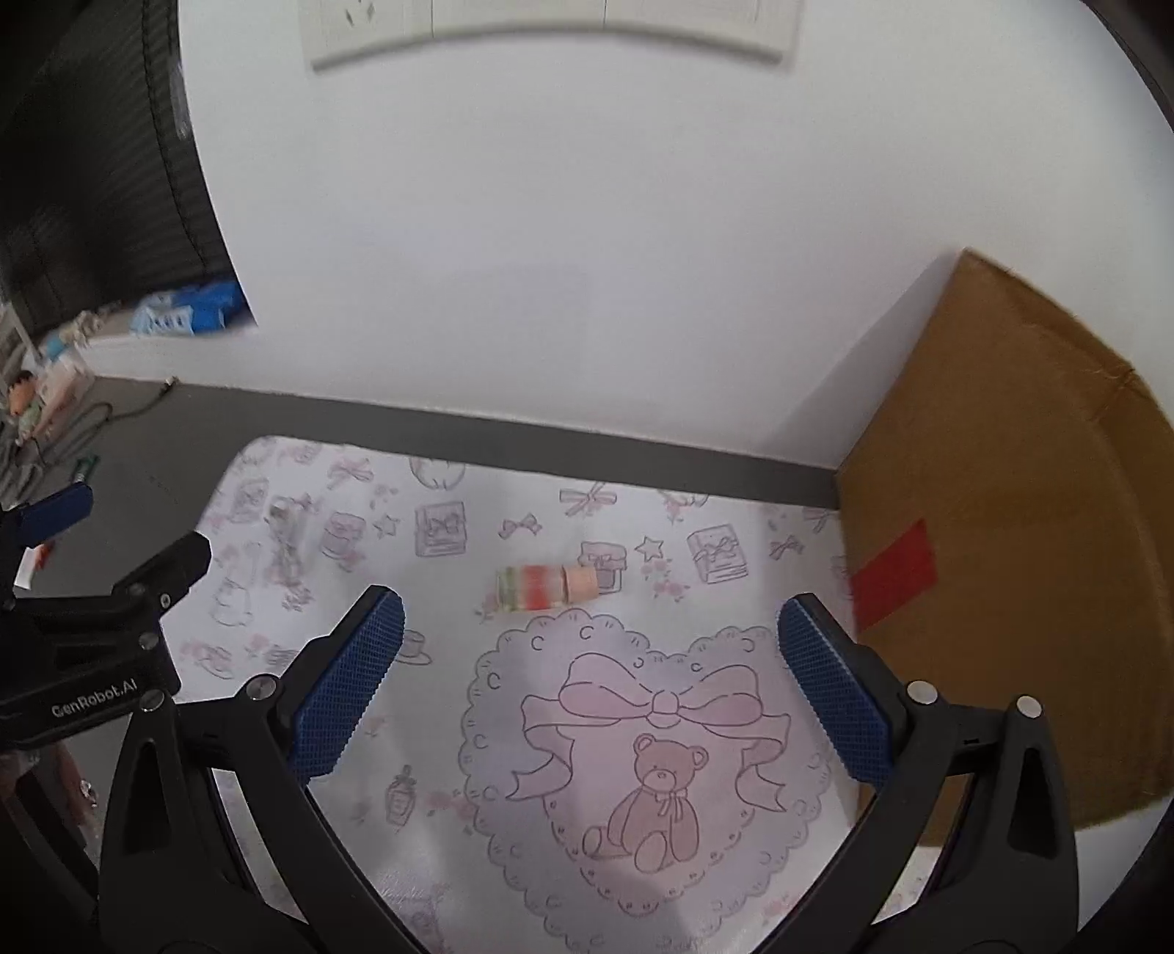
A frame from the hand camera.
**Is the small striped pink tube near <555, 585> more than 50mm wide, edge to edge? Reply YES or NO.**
NO

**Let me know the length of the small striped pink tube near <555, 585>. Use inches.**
2.5in

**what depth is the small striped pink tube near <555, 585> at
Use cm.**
25.9cm

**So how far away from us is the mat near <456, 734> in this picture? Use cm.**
21.7cm

